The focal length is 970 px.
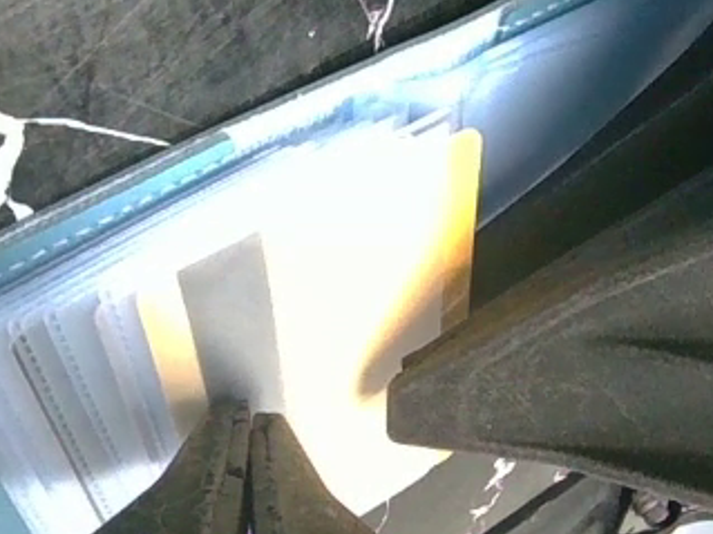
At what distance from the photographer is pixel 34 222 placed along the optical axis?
0.377ft

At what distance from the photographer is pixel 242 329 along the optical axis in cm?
14.4

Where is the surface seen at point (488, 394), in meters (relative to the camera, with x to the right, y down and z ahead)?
(0.020, 0.020, 0.150)

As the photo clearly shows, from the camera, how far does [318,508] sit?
0.098 metres

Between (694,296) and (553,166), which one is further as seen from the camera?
(553,166)

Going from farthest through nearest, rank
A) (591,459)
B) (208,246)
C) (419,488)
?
1. (419,488)
2. (591,459)
3. (208,246)

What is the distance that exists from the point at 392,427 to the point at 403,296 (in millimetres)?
22

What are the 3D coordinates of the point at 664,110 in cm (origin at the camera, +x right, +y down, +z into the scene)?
(4.6, -2.4, 15.3)

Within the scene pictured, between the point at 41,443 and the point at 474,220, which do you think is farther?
the point at 474,220

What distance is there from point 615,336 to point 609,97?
0.046 m

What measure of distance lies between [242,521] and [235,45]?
0.057 m

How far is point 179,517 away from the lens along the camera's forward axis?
0.309 ft

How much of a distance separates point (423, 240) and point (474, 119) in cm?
2.0

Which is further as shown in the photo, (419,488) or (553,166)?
(419,488)

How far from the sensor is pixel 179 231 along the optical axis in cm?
12.7

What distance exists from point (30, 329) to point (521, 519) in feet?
0.806

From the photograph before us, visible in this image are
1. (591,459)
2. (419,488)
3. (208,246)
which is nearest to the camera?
(208,246)

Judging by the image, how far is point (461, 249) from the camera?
16.2cm

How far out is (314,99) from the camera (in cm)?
13.0

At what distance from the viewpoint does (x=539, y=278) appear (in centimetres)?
14.7

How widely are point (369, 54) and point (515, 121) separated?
0.032 m

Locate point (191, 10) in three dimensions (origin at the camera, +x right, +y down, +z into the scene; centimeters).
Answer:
(-1.9, -2.9, 11.0)

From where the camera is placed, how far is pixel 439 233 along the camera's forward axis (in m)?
0.157
